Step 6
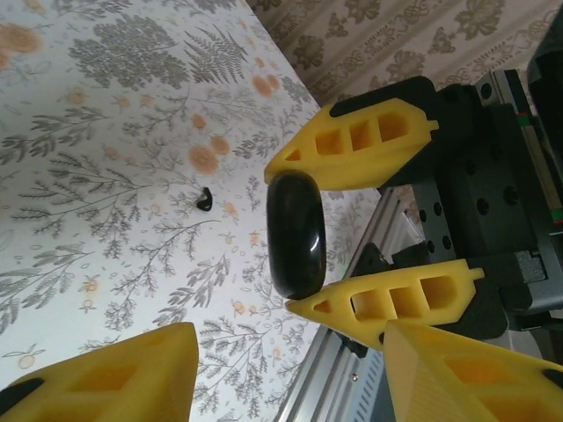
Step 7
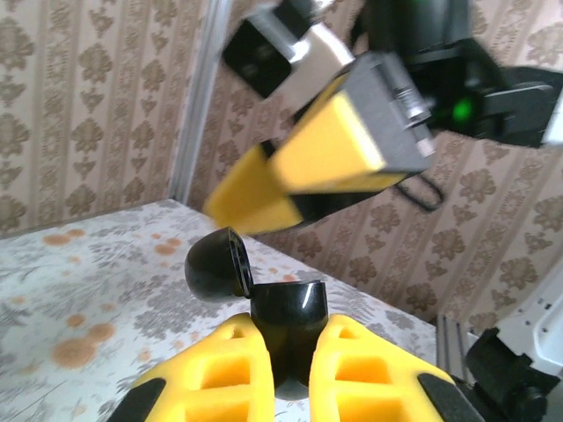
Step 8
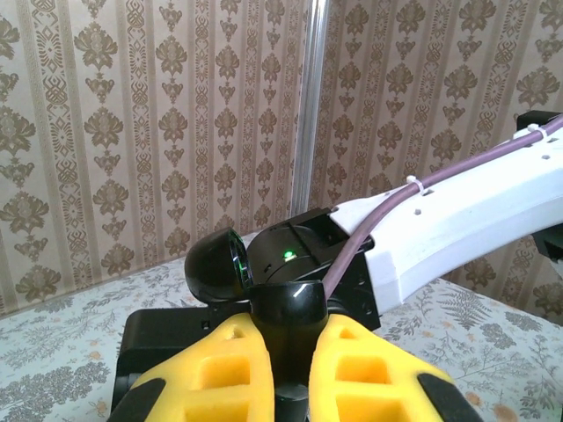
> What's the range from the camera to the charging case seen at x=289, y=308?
It's about 8.3 centimeters away.
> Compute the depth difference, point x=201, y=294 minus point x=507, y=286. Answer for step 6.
Around 23.3 centimeters, I think.
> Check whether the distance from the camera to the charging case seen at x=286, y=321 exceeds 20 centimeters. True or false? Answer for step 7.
False
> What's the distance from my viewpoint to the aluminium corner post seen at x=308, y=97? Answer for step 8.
98.4 centimeters from the camera.
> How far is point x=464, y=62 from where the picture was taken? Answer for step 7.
About 24.3 centimeters from the camera.
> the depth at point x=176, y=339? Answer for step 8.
19.1 centimeters, roughly.
